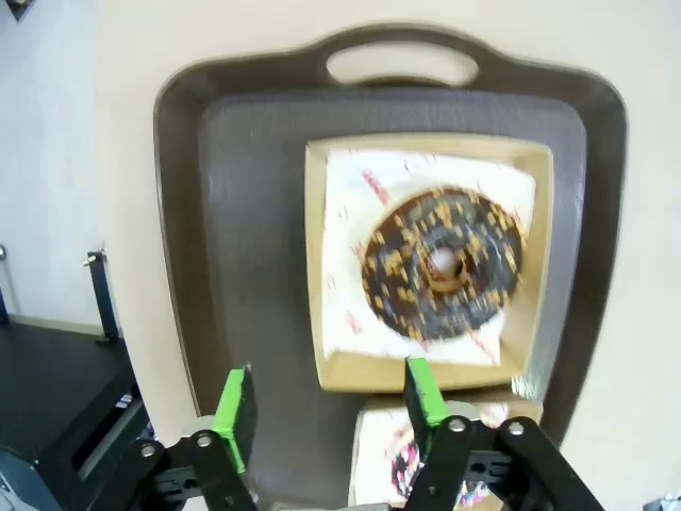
Input: Say the depth of point x=512, y=115. (in centimetres) No need to be exact.
Output: 21
Input: Say the depth of point x=276, y=312. (in centimetres) No need to be exact.
Output: 26
Input: Say the depth of point x=592, y=409. (in centimetres) No need to be exact.
Output: 27
Input: Say the depth of point x=418, y=241. (in centimetres) No need to be exact.
Output: 20
Input: Say the depth of point x=329, y=494. (in centimetres) No need to be exact.
Output: 31
